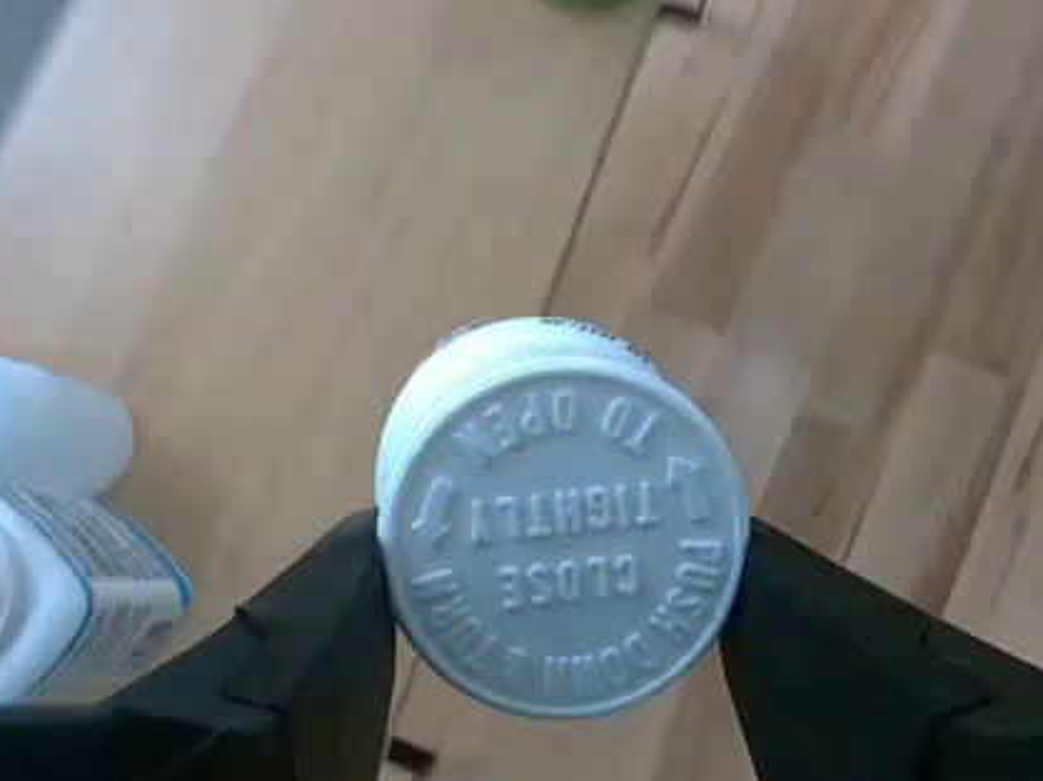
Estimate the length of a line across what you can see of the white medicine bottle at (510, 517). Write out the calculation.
Physical span ≈ 4.1 cm
Edge pixels: (378, 517), (749, 517)
Span in the image = 749 - 378 = 371 px
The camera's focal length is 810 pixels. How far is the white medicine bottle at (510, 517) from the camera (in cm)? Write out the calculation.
Distance from the camera = focal length * physical span / span in the image = 810 * 4.1 / 371 = 9.0 cm
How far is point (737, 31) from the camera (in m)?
0.424
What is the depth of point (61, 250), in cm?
28.3
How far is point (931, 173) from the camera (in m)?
0.394
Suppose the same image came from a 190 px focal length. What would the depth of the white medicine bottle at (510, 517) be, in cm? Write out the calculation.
Distance from the camera = focal length * physical span / span in the image = 190 * 4.1 / 371 = 2.1 cm
